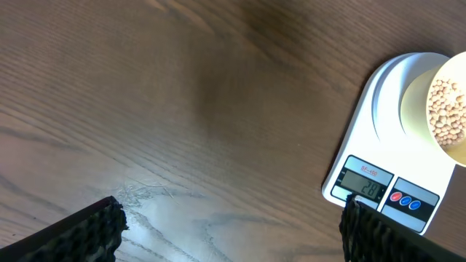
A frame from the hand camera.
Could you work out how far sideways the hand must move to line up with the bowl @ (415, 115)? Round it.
Probably 19cm to the right.
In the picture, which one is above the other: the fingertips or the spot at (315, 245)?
In the picture, the fingertips are above the spot at (315, 245).
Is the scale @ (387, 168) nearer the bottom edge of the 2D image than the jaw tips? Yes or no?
No.
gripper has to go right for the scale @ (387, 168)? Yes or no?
yes
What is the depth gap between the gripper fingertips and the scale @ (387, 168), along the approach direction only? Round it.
17cm in the pointing direction.
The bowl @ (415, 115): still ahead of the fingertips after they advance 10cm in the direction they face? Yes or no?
yes
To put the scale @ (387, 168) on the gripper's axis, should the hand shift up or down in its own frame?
You'd move down.
